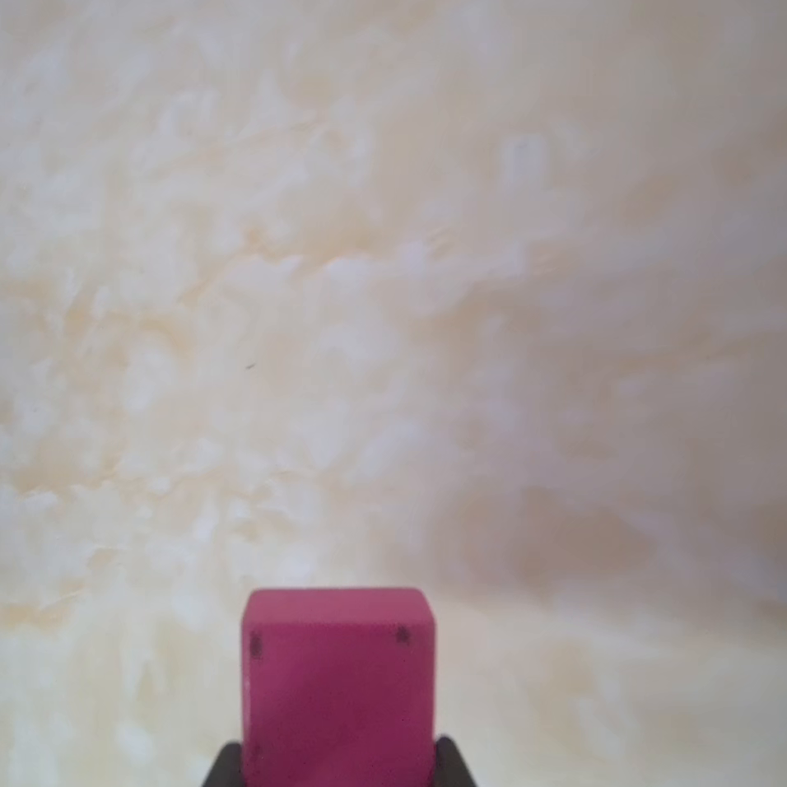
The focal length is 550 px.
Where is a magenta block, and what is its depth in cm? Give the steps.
Location: (337, 648)
Edges: (244, 770), (432, 770)
Apparent size = 432 - 244 = 188 px
True size ≈ 2.7 cm
Depth = focal length × true size / apparent size = 550 × 2.7 / 188 = 7.9 cm
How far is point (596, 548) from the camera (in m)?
0.15
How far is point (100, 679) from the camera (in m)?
0.21
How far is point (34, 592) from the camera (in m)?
0.22
